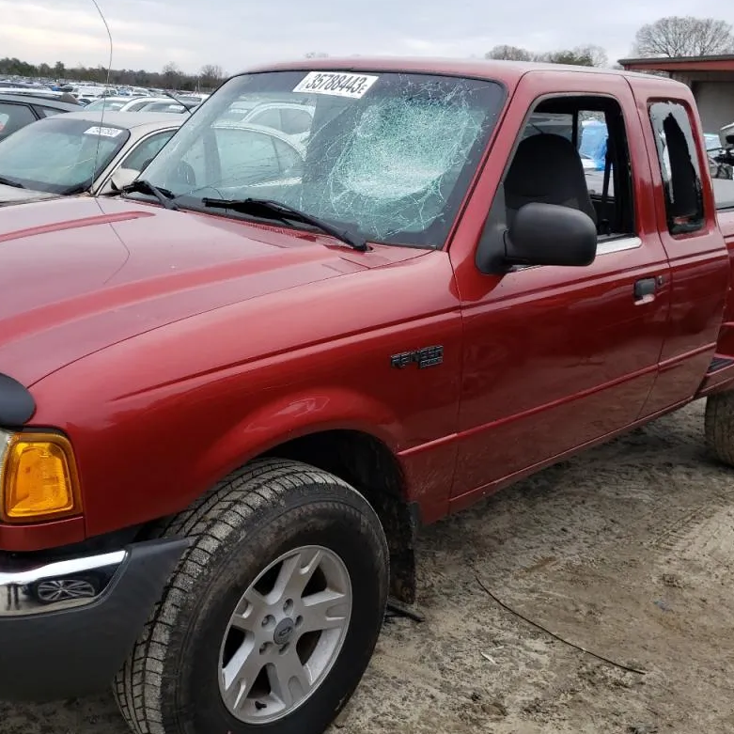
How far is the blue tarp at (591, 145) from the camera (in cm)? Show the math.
Edges: (598, 120), (595, 170)
Physical size ≈ 21.1 cm
Size in pixels = √((598 − 595)² + (170 − 120)²) = 50 px
Focal length ≈ 900 px
Distance = focal length × physical size ÷ size in pixels = 900 × 21.1 ÷ 50 = 379.8 cm
